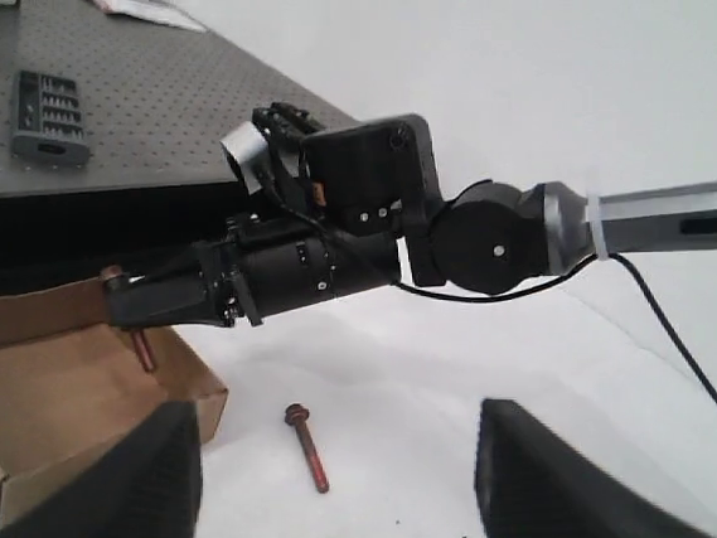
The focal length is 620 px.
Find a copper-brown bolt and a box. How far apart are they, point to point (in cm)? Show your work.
Copper-brown bolt: pixel (298, 415), depth ≈ 48.1 cm
Box: pixel (37, 387), depth ≈ 43.9 cm
Gap in the image plane ≈ 18.2 cm
Depth gap = 48.1 − 43.9 = 4.2 cm
Total distance = √(gap in the image plane² + depth gap²) = √(18.2² + 4.2²) = 18.7 cm
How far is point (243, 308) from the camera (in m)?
0.369
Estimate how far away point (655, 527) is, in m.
0.075
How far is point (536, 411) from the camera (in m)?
0.606
